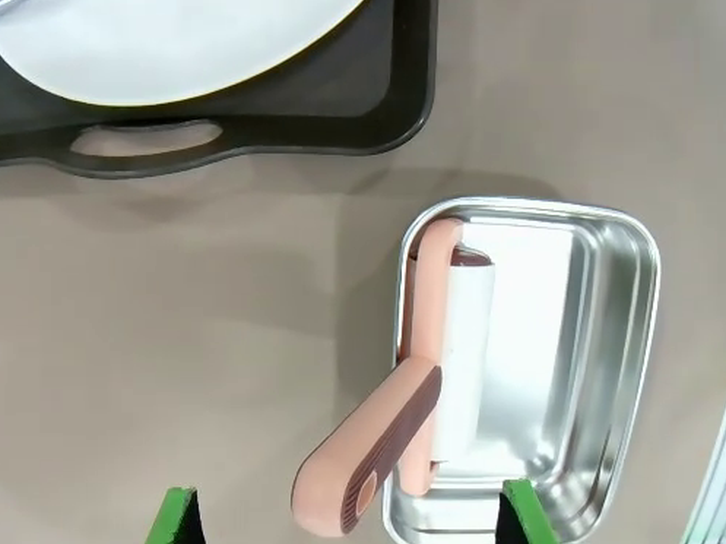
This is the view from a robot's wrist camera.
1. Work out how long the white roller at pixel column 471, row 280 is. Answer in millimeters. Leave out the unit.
104
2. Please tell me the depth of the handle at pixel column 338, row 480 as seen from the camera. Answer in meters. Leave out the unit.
0.143
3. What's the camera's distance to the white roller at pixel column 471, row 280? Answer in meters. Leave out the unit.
0.231
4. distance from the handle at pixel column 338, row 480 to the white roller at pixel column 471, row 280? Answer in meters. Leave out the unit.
0.125
